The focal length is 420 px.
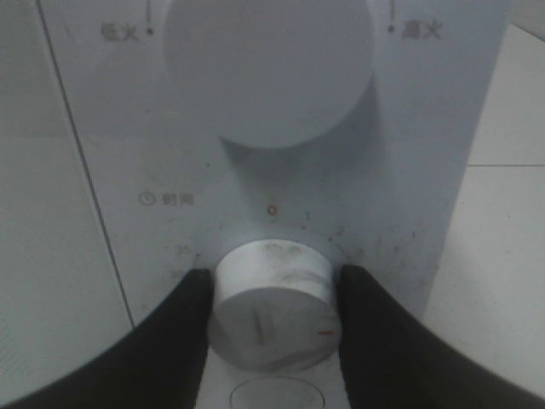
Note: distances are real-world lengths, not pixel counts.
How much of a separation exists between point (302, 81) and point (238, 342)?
0.242ft

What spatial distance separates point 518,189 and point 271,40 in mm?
355

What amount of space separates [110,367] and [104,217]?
2.07 inches

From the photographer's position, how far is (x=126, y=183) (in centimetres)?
10.8

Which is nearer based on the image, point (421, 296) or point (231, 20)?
point (231, 20)

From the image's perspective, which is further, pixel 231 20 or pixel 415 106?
pixel 415 106

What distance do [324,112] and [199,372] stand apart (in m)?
0.070

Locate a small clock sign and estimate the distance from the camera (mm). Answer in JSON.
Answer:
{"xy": [146, 199], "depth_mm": 111}

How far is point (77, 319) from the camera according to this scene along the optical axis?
0.138 meters

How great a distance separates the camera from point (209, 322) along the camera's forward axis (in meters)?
0.112

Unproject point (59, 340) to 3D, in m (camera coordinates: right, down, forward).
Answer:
(-0.072, 0.051, 0.145)

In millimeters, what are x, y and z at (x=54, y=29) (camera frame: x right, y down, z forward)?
(-45, -33, 88)

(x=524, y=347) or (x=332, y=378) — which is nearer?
(x=332, y=378)

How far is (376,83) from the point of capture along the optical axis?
0.092m

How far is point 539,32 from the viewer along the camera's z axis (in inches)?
28.91

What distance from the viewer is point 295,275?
108 millimetres

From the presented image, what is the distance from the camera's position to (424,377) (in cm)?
6.8

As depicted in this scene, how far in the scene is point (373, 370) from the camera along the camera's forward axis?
0.288 feet
